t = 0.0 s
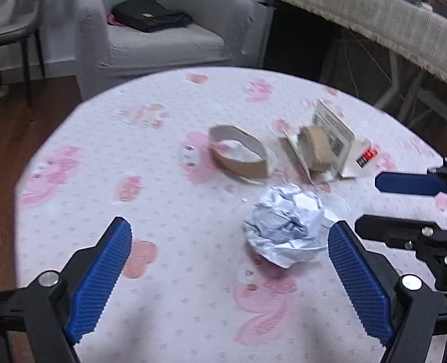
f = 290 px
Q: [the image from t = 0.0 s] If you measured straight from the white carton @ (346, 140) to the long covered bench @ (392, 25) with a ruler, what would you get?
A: 85.2 cm
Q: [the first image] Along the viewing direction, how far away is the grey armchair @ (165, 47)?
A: 94.3 cm
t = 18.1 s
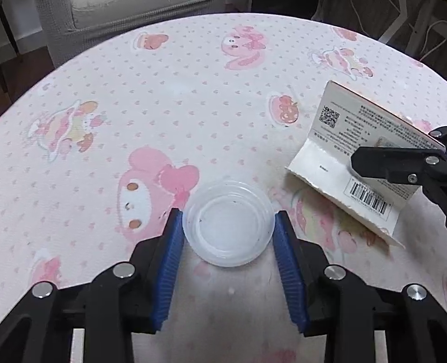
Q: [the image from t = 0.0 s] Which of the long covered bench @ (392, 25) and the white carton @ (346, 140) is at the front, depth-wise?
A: the white carton
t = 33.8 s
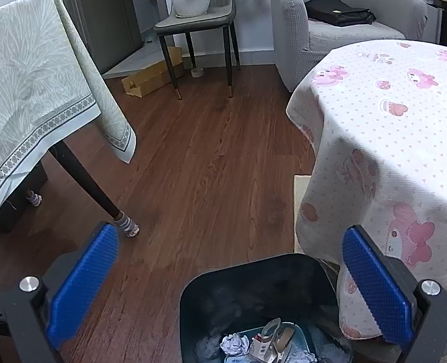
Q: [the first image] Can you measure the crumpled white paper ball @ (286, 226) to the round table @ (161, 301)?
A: 8.9 cm
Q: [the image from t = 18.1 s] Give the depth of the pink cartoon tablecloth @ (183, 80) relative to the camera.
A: 20.5 cm
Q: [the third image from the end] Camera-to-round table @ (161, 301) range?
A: 15.8 cm
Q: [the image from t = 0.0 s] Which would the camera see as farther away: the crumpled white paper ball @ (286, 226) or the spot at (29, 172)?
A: the spot at (29, 172)
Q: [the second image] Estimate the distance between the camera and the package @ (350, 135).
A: 14.5 cm
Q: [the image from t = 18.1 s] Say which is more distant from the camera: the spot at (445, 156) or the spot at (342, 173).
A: the spot at (342, 173)
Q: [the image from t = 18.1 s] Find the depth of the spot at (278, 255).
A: 11.3 cm
